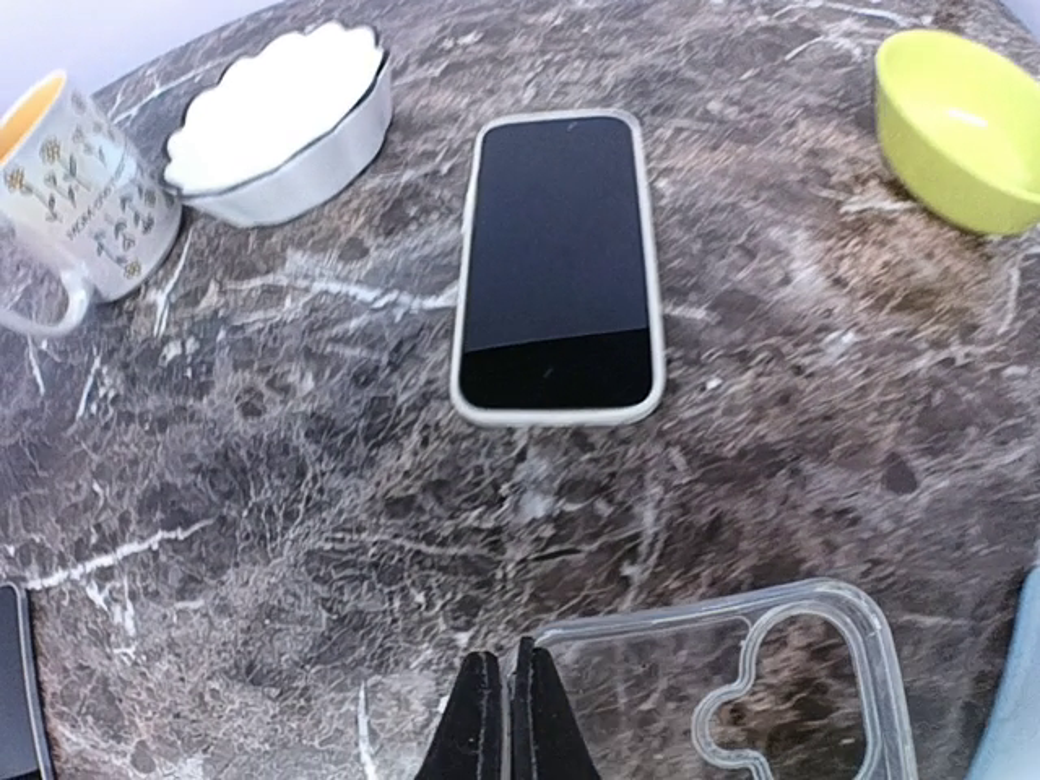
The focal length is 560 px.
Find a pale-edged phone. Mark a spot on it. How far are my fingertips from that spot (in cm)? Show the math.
Where the fingertips would meet: at (506, 674), depth: about 9.4 cm
Pale-edged phone: at (558, 345), depth: about 19.7 cm
Forward = object depth - fingertip depth = 19.7 - 9.4 = 10.3 cm
Right of the fingertips: about 1.9 cm
Down from the fingertips: about -6.8 cm
Distance = sqrt(forward^2 + right^2 + down^2) = sqrt(10.3^2 + 1.9^2 + (-6.8)^2) = 12.5 cm
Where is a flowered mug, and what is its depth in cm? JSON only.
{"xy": [82, 195], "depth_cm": 21.3}
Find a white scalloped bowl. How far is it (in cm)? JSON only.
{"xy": [327, 125], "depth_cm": 22.9}
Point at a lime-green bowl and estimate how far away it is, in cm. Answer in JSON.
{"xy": [940, 158], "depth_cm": 15.7}
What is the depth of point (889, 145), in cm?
19.1
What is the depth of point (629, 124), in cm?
23.1
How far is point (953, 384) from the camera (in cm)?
17.0
